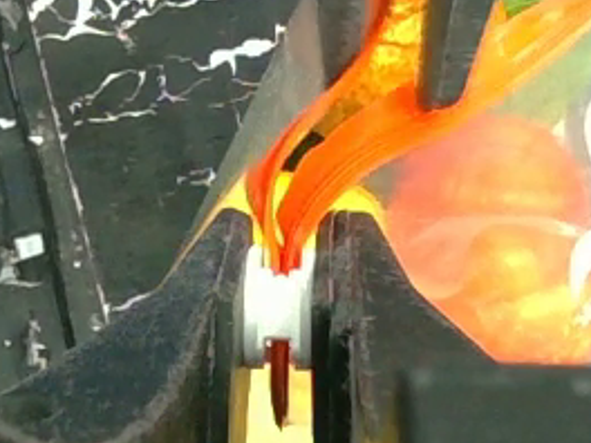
> distance camera the spot at column 139, row 421
[cm] Digits only.
7.1
> distance camera the spot at column 70, row 334
[cm] Digits only.
38.4
> distance camera the spot at column 251, row 12
[cm] Digits only.
42.9
